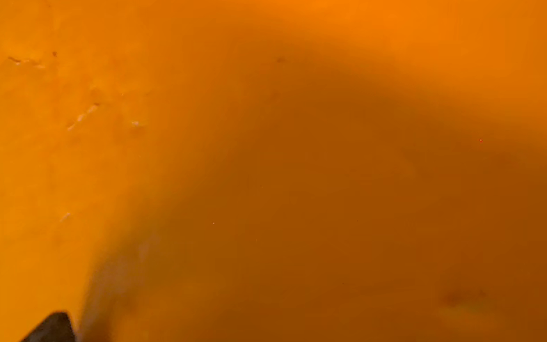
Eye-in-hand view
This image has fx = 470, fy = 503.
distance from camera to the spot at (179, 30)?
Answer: Its depth is about 85 millimeters.
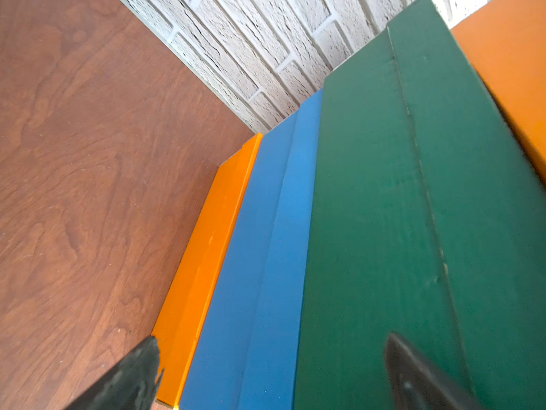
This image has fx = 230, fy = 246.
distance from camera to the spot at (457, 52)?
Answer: Its depth is about 154 millimeters.
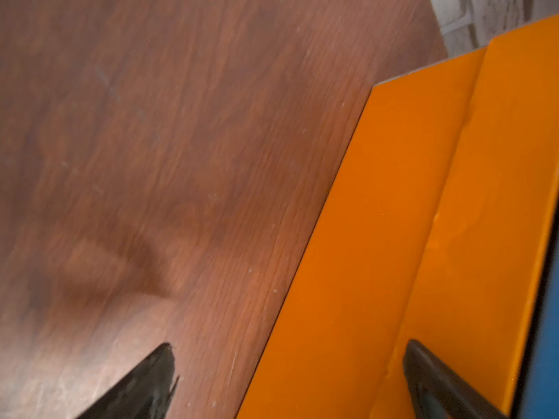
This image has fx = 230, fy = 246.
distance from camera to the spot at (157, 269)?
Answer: Its depth is about 117 millimeters.
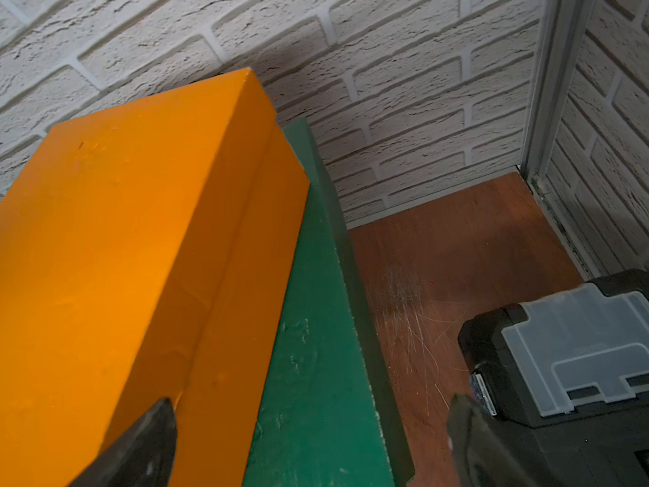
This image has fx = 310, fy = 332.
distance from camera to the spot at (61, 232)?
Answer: Its depth is about 204 millimeters.
